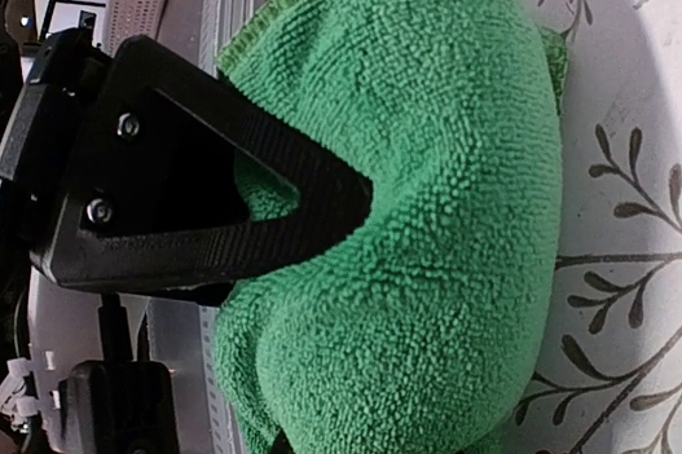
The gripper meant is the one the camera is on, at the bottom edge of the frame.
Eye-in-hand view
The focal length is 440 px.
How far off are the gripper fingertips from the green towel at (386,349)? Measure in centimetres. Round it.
roughly 4 centimetres

